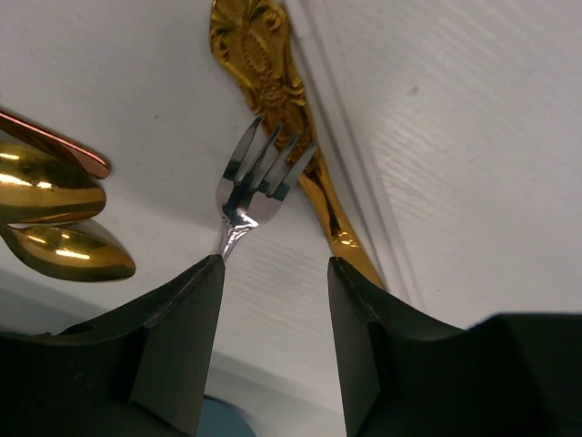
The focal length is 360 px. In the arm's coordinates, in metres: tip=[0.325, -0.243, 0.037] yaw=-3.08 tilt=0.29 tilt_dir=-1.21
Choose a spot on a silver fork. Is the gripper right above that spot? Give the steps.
Silver fork: pixel (249, 199)
Going straight down, the gripper lands at: (279, 237)
Offset right in the picture ≈ -0.013 m
Offset up in the picture ≈ 0.021 m
Picture right, in the arm's axes = (cos(yaw), sin(yaw)) = (cos(-3.08), sin(-3.08)) = (-0.998, -0.062)
Picture up, in the arm's axes = (-sin(yaw), cos(yaw)) = (0.062, -0.998)
Move = offset right * picture right + offset up * picture up = -0.013 * (-0.998, -0.062) + 0.021 * (0.062, -0.998) = (0.014, -0.020) m
Goal = tip + move = (0.325, -0.243) + (0.014, -0.020) = (0.339, -0.263) m
Length of the move = sqrt(0.014^2 + (-0.020)^2) = 0.024 m
Lined up (within 0.02 m)? 0.024 >= 0.02, so no
